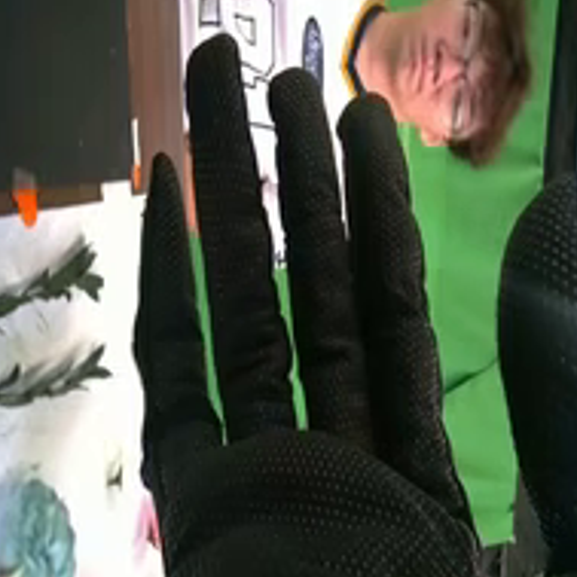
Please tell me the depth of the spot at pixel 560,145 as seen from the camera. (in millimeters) 2109 mm
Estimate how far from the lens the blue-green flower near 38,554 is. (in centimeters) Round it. 18 cm
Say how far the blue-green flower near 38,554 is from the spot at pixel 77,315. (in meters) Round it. 0.09 m
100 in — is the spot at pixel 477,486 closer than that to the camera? yep
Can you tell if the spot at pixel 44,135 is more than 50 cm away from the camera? nope
